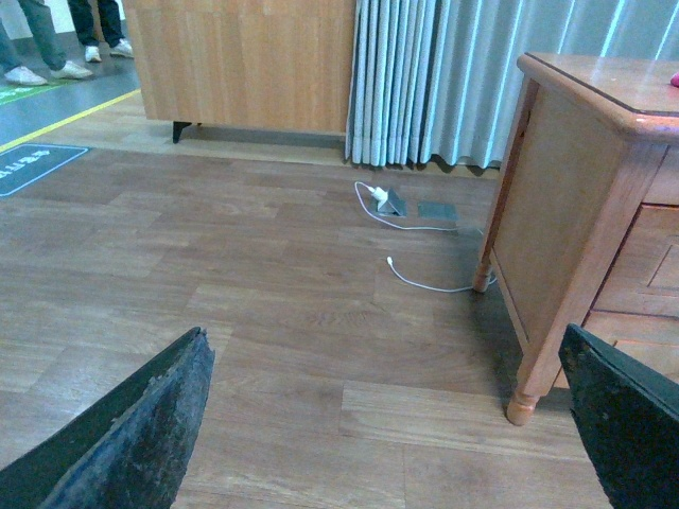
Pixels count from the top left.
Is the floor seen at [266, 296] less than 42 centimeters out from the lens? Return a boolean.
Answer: False
